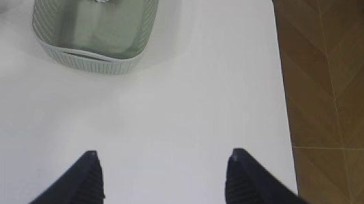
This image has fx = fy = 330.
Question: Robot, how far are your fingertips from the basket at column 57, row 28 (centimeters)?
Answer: 43 centimetres

